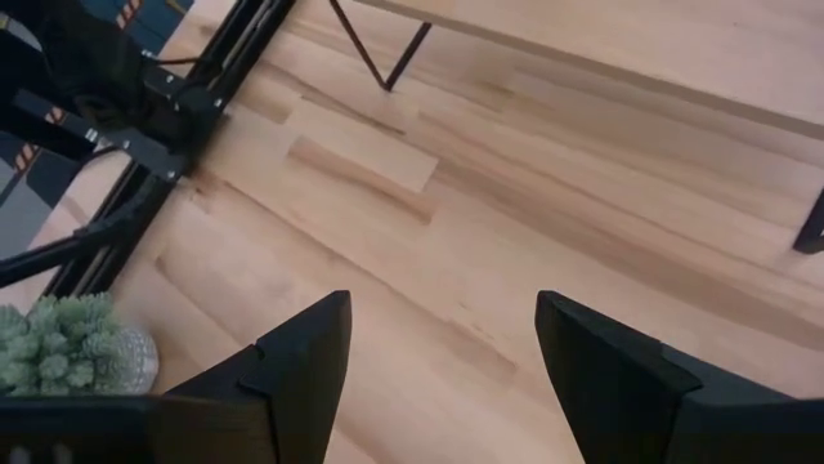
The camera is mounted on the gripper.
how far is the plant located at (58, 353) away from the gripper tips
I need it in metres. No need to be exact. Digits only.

0.43

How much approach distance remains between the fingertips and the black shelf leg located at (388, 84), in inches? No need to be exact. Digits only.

16

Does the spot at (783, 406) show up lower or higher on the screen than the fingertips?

lower

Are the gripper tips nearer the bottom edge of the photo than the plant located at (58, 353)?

no

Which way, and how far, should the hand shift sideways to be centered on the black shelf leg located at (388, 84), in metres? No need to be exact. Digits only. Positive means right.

-0.04

